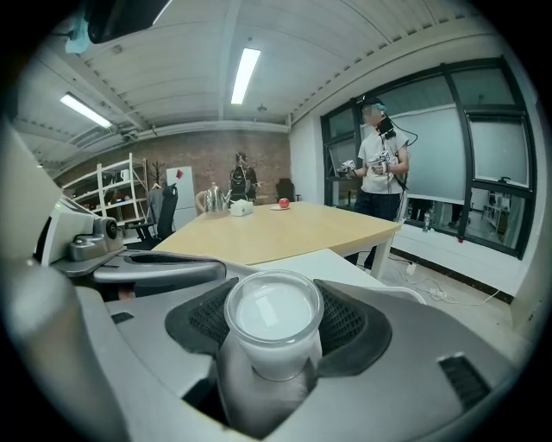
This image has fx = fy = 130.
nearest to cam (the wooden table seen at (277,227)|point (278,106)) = wooden table seen at (277,227)
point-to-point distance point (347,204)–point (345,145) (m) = 1.2
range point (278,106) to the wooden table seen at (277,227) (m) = 3.2
